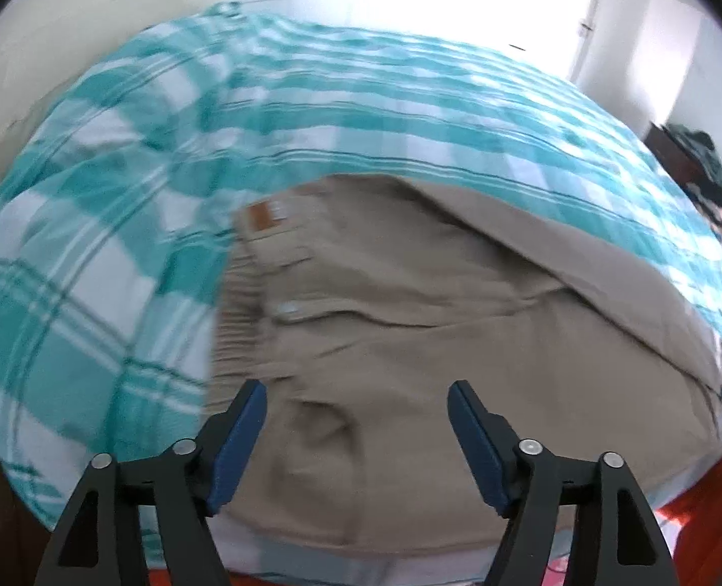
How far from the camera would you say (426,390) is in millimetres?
213

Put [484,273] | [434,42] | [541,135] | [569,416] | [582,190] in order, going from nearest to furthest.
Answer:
[569,416] → [484,273] → [582,190] → [541,135] → [434,42]

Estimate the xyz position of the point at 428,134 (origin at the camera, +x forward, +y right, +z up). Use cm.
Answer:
(47.0, 11.5, 26.9)

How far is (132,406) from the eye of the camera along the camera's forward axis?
17.8 cm

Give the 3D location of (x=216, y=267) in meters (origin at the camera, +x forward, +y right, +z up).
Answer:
(0.288, -0.144, 0.026)

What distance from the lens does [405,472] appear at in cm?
17.6

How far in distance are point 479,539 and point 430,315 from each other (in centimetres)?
19.3

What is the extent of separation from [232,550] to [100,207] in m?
0.321

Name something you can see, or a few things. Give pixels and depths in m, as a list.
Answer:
- brown label (261, 217): 0.307 m

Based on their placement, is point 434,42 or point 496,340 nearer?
point 496,340

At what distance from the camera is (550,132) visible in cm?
57.3

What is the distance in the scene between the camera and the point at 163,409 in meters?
0.184

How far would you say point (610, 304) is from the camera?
0.301 m

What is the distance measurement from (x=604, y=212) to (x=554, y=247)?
0.237 meters

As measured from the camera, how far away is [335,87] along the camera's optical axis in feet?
1.842

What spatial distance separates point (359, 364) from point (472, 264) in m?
0.158

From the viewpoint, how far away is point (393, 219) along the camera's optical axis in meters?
0.330

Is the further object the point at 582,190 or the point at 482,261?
the point at 582,190
